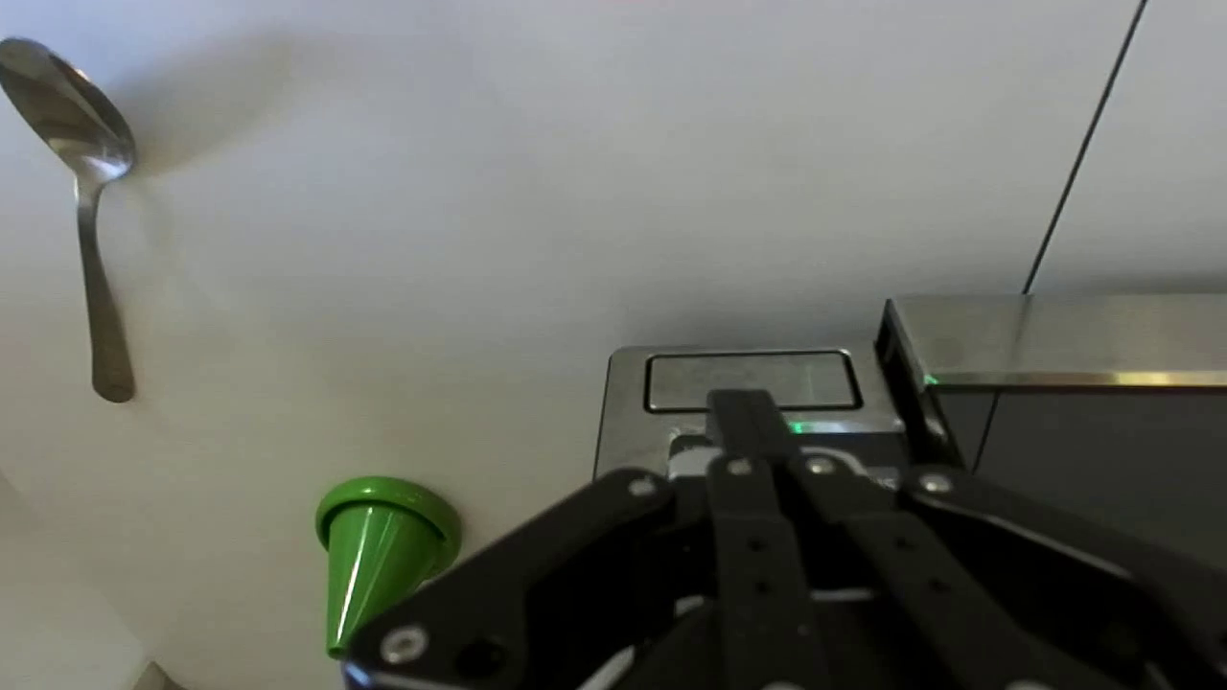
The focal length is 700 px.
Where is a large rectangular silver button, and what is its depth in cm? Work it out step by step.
Location: (807, 377)
Endpoints: (647, 385), (851, 379)
Size in the image = √((851 - 647)² + (385 - 379)²) = 204 px
Real size ≈ 6.2 cm
Distance from the camera = focal length · real size / size in the image = 700 · 6.2 / 204 = 21.3 cm
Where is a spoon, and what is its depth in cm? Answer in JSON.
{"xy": [65, 108], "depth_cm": 22.1}
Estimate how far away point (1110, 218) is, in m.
0.226
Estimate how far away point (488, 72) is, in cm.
21.5
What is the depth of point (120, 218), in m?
0.258
